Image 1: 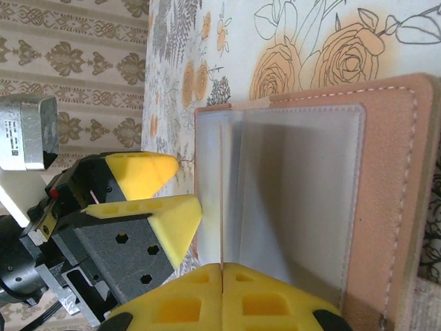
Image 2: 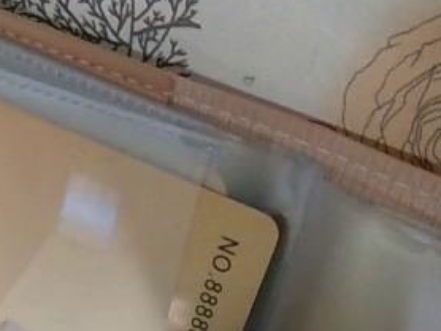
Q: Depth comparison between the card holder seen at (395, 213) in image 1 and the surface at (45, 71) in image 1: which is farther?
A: Probably the surface at (45, 71) in image 1.
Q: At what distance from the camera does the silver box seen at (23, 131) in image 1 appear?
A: The depth is 0.161 m.
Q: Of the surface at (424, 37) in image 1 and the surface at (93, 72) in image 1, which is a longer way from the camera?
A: That's the surface at (93, 72) in image 1.
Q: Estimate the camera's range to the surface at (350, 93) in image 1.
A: I'd estimate 0.074 m.
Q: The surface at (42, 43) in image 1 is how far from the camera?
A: About 0.577 m.
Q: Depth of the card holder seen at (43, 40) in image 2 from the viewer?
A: The card holder seen at (43, 40) in image 2 sits about 0.102 m away.
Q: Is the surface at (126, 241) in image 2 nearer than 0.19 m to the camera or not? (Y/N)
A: Y
